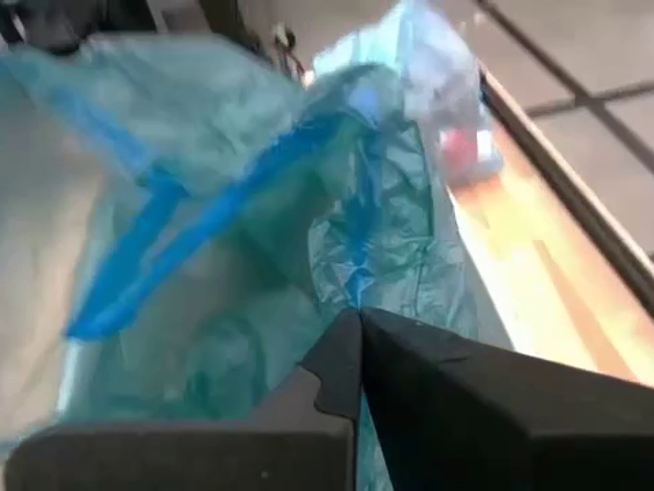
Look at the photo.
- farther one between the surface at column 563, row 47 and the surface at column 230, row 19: The surface at column 563, row 47
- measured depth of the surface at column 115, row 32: 7.7 feet
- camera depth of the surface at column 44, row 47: 7.4 feet
